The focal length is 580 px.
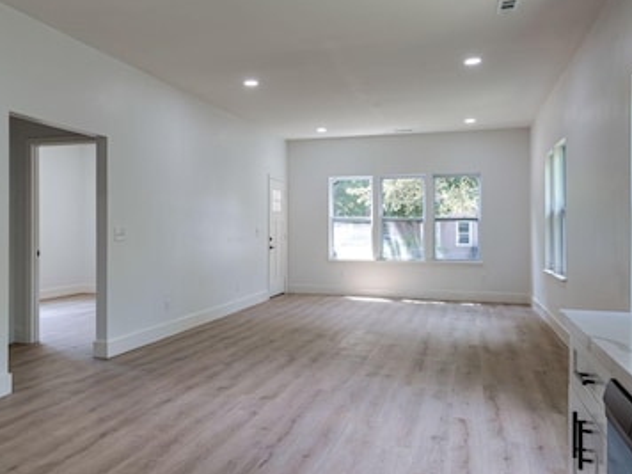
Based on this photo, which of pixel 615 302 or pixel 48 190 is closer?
pixel 615 302

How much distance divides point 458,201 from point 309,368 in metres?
5.76

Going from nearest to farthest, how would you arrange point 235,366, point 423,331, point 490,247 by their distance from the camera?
point 235,366 → point 423,331 → point 490,247

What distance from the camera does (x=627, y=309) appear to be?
11.9ft

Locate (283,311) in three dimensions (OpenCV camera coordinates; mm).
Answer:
(-490, 1064, 8255)

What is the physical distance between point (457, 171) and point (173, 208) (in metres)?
5.36

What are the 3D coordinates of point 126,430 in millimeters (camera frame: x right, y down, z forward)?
(-1120, 1142, 3318)

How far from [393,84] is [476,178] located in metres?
3.97

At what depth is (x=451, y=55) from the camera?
17.5ft

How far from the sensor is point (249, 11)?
160 inches

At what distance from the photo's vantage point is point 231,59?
525cm

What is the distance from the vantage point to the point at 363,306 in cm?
892

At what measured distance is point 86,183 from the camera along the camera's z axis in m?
10.4

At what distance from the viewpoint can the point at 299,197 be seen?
1055 cm

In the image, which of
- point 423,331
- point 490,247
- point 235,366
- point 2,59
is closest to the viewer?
point 2,59

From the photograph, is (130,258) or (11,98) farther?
(130,258)

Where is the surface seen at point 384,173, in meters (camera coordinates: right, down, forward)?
(1.15, -1.11, 10.15)

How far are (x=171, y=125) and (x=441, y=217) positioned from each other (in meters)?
5.32

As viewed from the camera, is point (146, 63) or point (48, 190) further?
point (48, 190)

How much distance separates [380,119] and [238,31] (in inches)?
168

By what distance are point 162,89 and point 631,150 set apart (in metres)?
4.37

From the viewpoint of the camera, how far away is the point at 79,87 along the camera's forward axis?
4.63 m

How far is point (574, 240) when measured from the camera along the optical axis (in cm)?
539
